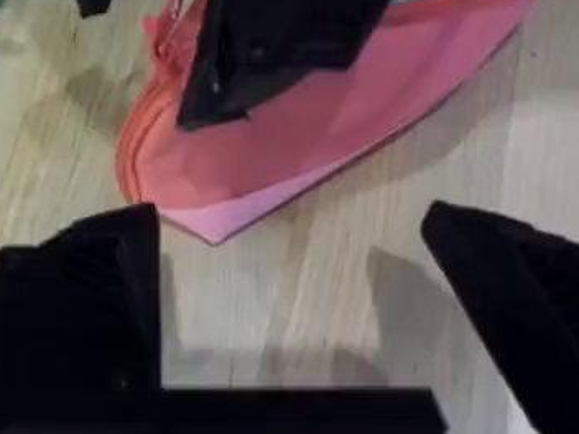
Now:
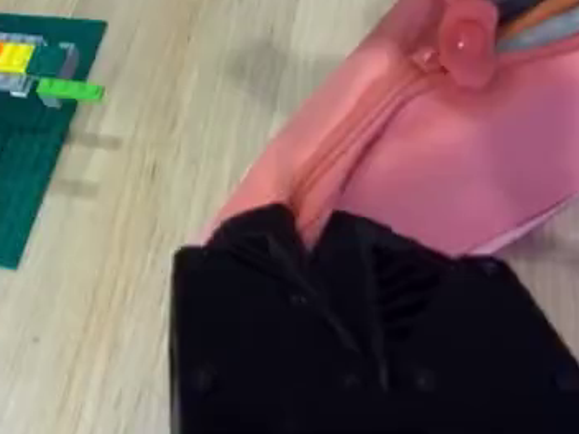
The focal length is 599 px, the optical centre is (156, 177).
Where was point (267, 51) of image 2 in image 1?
out of view
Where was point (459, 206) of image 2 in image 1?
hidden
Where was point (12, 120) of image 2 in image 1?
out of view
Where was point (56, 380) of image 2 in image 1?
out of view
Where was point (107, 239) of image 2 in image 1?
[31, 92]
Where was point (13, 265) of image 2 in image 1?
out of view
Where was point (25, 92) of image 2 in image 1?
out of view
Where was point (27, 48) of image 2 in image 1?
out of view
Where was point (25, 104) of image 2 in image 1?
out of view
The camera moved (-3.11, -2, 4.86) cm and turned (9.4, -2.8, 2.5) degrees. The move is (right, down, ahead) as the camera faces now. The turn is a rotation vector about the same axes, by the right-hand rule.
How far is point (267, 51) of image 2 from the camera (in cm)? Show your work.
In image 1: out of view, so can't triangulate
Depth by eye ≈ 33.3 cm
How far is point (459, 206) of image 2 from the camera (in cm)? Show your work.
In image 1: hidden, so can't triangulate
Depth by eye ≈ 22.2 cm
